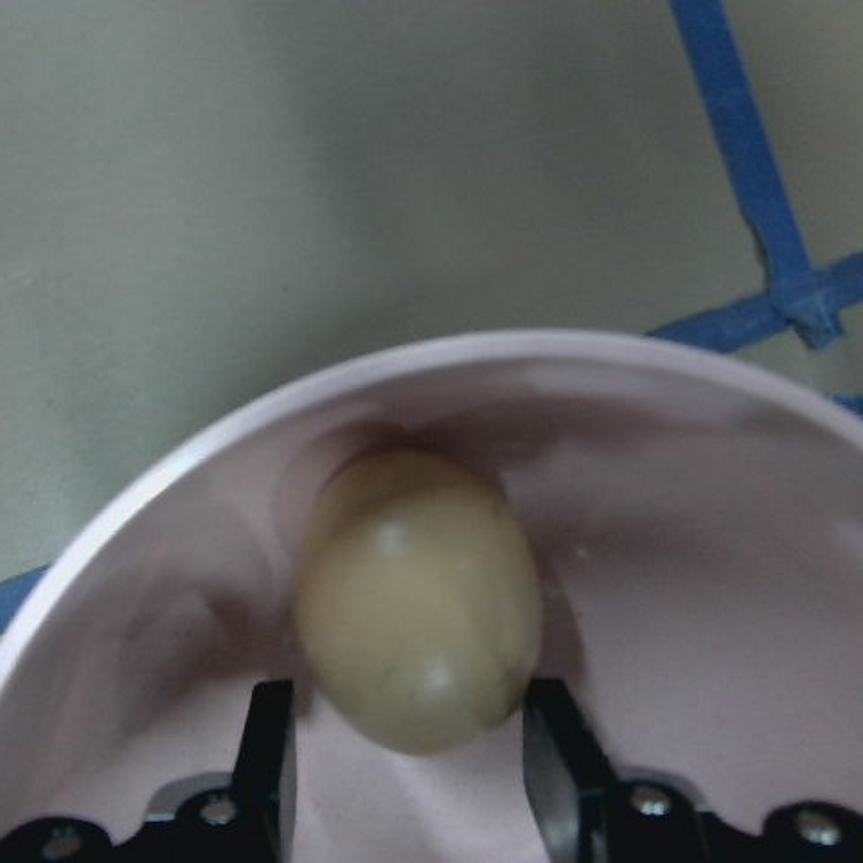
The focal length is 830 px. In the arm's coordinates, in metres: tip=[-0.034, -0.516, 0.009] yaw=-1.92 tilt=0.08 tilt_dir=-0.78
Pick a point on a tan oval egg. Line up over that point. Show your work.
Tan oval egg: pixel (416, 592)
Spot straight below the gripper: (407, 733)
Offset right in the image: about 0.000 m
Offset up in the image: about 0.032 m
Image right, in the arm's axes = (cos(yaw), sin(yaw)) = (cos(-1.92), sin(-1.92)) = (-0.342, -0.940)
Image up, in the arm's axes = (-sin(yaw), cos(yaw)) = (0.940, -0.342)
Move = offset right * image right + offset up * image up = 0.000 * (-0.342, -0.940) + 0.032 * (0.940, -0.342) = (0.030, -0.011) m
Target = tip + move = (-0.034, -0.516) + (0.030, -0.011) = (-0.004, -0.527) m
Length of the move = sqrt(0.030^2 + (-0.011)^2) = 0.032 m
Already lined up (within 0.02 m)? 0.032 >= 0.02, so no
